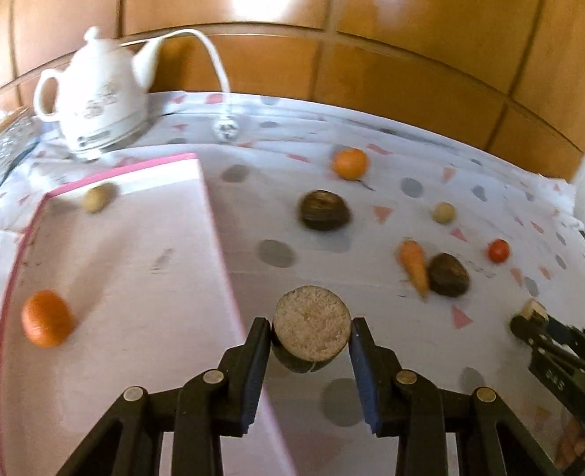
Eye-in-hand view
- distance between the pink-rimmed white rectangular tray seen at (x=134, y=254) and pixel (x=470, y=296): 298 mm
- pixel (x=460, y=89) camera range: 381 mm
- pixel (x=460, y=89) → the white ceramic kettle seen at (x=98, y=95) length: 587 mm
